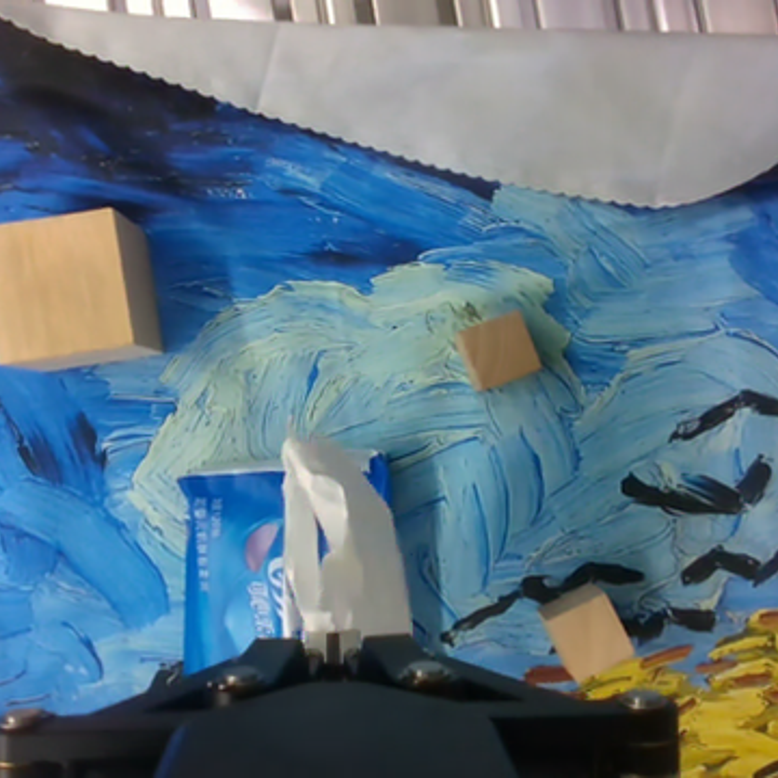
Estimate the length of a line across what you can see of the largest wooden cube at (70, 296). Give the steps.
Physical span ≈ 6.3 cm
Endpoints: (59, 217), (80, 365)
Span in the image = sqrt((80 - 59)^2 + (365 - 217)^2) = 149 px
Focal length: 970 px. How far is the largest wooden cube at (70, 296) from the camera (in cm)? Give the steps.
Distance = focal length * physical span / span in the image = 970 * 6.3 / 149 = 41.0 cm
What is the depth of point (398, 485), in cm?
46.1
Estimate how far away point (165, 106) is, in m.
0.47
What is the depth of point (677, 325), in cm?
46.4
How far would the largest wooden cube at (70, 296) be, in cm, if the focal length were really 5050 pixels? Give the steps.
Distance = focal length * physical span / span in the image = 5050 * 6.3 / 149 = 213.5 cm
